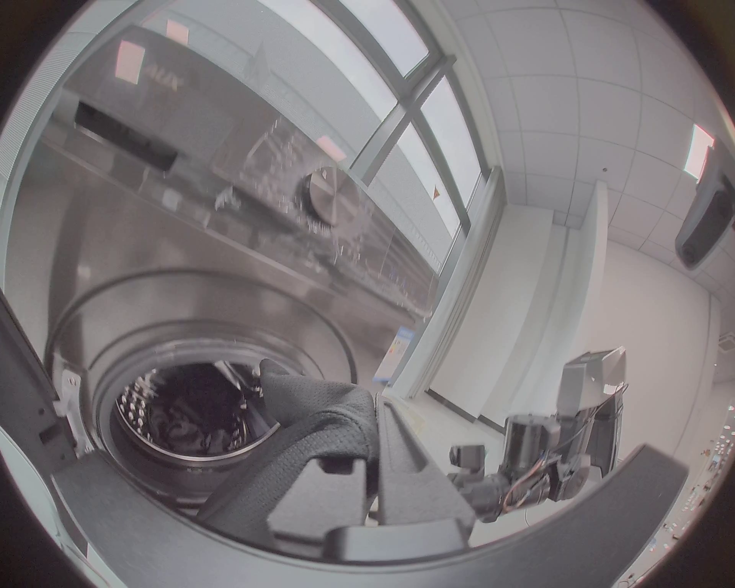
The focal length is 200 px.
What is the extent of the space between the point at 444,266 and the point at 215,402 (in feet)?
6.842

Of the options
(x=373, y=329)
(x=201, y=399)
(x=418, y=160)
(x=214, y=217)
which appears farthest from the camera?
(x=418, y=160)

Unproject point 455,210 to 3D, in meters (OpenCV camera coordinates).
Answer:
(0.916, -0.864, 1.870)

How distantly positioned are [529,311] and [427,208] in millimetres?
1745

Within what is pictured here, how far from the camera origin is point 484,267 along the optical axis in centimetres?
221.4

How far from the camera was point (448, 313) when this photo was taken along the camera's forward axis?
1.833 metres

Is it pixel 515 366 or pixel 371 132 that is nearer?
pixel 371 132

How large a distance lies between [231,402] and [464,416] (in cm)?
233.1

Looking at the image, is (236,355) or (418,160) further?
(418,160)

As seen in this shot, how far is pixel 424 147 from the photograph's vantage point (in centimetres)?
130.4

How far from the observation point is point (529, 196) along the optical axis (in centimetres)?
199.6

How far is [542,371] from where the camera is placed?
171.6 cm

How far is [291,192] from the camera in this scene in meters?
0.153

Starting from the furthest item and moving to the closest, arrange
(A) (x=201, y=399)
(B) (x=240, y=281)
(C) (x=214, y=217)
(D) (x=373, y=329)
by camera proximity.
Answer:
(A) (x=201, y=399)
(D) (x=373, y=329)
(B) (x=240, y=281)
(C) (x=214, y=217)

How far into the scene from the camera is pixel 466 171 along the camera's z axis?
180.7cm

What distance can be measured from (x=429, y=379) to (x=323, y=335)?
2.152m

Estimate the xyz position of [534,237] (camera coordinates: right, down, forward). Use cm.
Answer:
(210.5, -70.1, 199.5)

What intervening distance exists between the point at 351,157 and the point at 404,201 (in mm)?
515

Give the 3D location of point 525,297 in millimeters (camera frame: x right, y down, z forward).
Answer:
(1809, 48, 1909)

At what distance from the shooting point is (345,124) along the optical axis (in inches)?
36.44

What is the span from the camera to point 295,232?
0.553 ft

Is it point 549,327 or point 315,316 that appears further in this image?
point 549,327

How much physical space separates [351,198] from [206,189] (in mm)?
129
